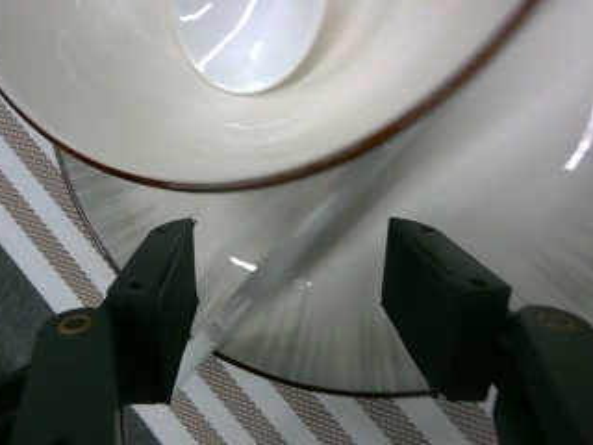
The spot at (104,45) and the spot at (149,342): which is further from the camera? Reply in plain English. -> Comparing the spot at (149,342) and the spot at (104,45), the more distant object is the spot at (104,45).
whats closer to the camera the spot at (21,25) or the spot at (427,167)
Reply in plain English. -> In the comparison between the spot at (21,25) and the spot at (427,167), the closer to the camera is the spot at (21,25).
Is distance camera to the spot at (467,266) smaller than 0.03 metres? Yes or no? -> no
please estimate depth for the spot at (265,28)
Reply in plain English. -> Looking through the camera, the spot at (265,28) is about 0.107 metres away.
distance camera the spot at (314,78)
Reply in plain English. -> The image puts the spot at (314,78) at a depth of 0.114 metres.
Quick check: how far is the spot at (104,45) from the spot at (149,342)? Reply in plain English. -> As the crow flies, the spot at (104,45) to the spot at (149,342) is 0.078 metres.
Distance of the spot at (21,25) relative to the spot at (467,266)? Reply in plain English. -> The direct distance between the spot at (467,266) and the spot at (21,25) works out to 0.105 metres.
